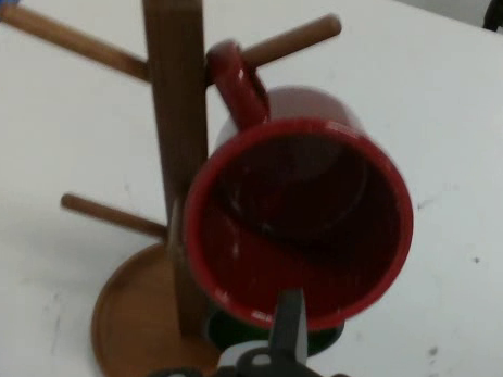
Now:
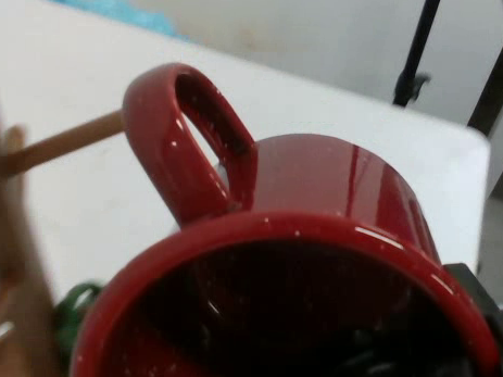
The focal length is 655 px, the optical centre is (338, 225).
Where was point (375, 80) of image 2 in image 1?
[453, 7]
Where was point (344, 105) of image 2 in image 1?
[443, 29]
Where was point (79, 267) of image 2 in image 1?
hidden
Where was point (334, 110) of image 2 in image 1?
[432, 33]
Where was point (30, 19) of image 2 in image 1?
out of view
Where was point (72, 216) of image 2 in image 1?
hidden
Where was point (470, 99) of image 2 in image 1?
out of view
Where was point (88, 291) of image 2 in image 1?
hidden
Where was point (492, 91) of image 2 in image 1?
out of view
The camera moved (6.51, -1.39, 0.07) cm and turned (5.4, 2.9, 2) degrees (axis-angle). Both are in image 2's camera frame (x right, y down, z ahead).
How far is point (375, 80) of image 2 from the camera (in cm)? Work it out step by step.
In image 1: (453, 7)
Lens distortion: small
Without the rotation = (453, 7) rotated by (-5.4, -2.9, -2) degrees = (410, 72)
Disparity in x = 410 − 375 = 35 px
Pixels from centre = 410 − 338 = 72 px
Depth = (focal length × move right − pixels from centre × move ahead) ÷ disparity = (655 × 6.51 − 72 × 0.07) ÷ 35 = (4264.05 − 5.04) ÷ 35 = 4259.01 ÷ 35 = 121.7 cm
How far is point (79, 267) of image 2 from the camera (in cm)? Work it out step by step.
In image 1: hidden, so can't triangulate
Depth by eye ≈ 56.0 cm
